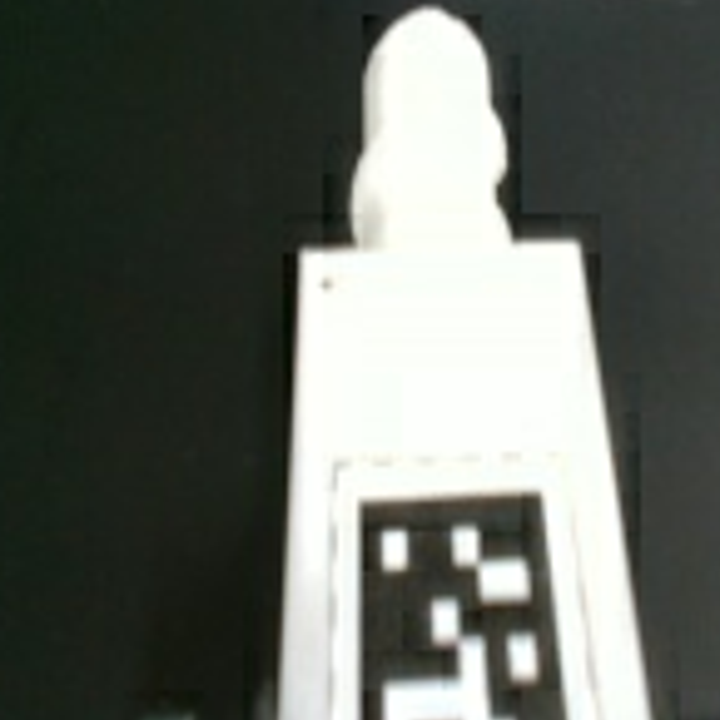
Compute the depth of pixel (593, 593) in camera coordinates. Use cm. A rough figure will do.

7

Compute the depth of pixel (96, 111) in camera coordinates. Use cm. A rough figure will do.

17

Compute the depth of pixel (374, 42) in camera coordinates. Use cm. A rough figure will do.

17

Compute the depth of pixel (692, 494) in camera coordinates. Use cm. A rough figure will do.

12

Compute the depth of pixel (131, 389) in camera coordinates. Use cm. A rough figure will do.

14

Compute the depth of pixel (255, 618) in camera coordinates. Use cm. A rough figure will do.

12

